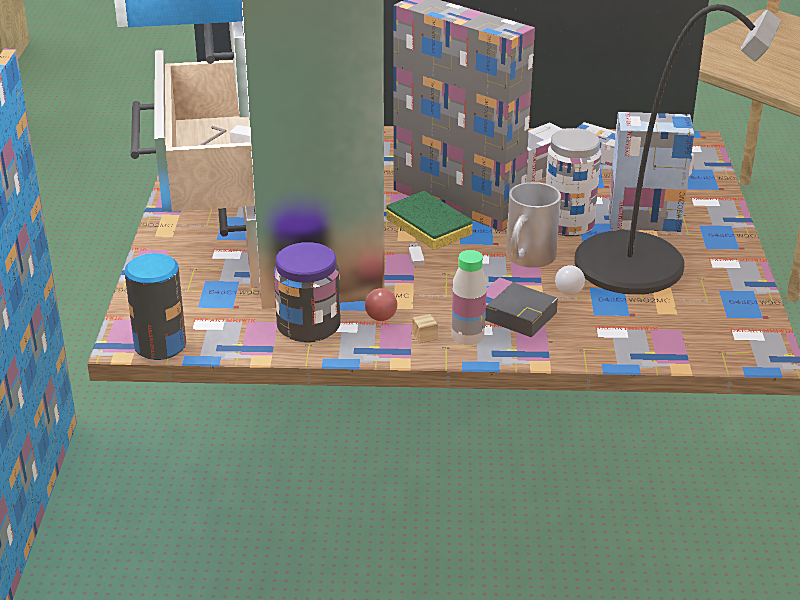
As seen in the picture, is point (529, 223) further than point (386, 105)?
No

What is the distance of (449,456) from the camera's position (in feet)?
8.454

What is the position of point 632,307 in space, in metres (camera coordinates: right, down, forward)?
(0.310, 0.010, 1.819)

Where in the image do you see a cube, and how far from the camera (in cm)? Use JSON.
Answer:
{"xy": [425, 328], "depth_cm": 173.8}

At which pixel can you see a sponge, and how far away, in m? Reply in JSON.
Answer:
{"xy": [429, 220], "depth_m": 1.961}

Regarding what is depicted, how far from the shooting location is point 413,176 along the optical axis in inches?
80.56

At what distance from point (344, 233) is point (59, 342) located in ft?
3.117

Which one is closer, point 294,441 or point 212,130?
point 212,130

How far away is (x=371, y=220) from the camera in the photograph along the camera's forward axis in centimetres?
176.4

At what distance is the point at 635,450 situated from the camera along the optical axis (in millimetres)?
2593

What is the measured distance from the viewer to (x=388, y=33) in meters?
2.473

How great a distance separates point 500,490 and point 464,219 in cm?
71.3

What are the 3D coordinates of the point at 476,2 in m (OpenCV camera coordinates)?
(0.137, -0.531, 2.436)

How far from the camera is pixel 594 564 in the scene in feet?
7.675

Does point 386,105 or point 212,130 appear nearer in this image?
point 212,130

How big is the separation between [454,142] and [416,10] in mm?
195

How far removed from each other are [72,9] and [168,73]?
274.0 cm

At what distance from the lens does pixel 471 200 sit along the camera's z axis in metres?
1.993

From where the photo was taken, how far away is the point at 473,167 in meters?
1.962
